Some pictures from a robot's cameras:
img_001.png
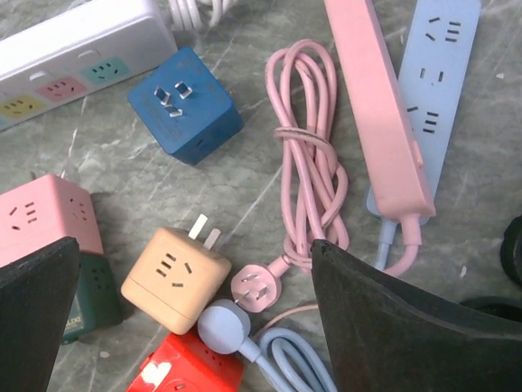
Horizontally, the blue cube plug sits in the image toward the left.
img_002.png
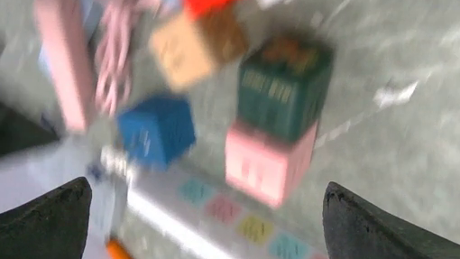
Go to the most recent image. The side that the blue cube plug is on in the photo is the left.
